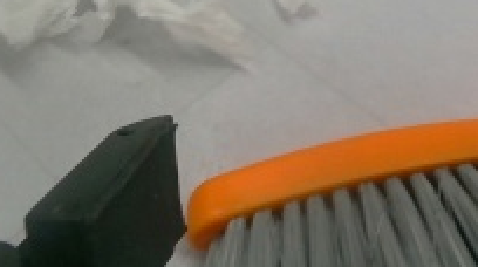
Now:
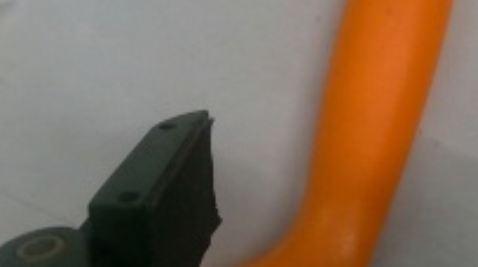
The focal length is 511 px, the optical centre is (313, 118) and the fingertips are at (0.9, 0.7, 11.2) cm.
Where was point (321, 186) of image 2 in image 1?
out of view
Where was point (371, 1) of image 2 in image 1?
out of view
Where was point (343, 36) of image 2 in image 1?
out of view
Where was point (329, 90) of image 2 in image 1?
out of view
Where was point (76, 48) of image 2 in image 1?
[370, 14]
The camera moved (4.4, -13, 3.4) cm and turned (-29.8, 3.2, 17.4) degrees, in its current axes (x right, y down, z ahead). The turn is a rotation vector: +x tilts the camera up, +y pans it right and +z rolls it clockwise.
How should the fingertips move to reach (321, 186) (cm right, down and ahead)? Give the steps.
Same point in image 1: out of view, so can't triangulate
Depth ≈ 11.6 cm
Right of the camera = (x - centre x) × depth / focal length = (321 - 313) × 11.6 / 511 = 0.2 cm
Down from the camera = (y - centre y) × depth / focal length = (186 - 118) × 11.6 / 511 = 1.5 cm
From the fingertips = (right, down, depth) - fingertips = (0.2, 1.5, 11.6) - (0.9, 0.7, 11.2) = (-0.7, 0.8, 0.4) cm
Would closing now pinch that exact spot? yes
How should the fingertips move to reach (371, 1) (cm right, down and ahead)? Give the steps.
Same point in image 1: out of view, so can't triangulate
Depth ≈ 11.8 cm
Right of the camera = (x - centre x) × depth / focal length = (371 - 313) × 11.8 / 511 = 1.3 cm
Down from the camera = (y - centre y) × depth / focal length = (1 - 118) × 11.8 / 511 = -2.7 cm
From the fingertips = (right, down, depth) - fingertips = (1.3, -2.7, 11.8) - (0.9, 0.7, 11.2) = (0.4, -3.4, 0.6) cm
Would closing now pinch that exact spot? no
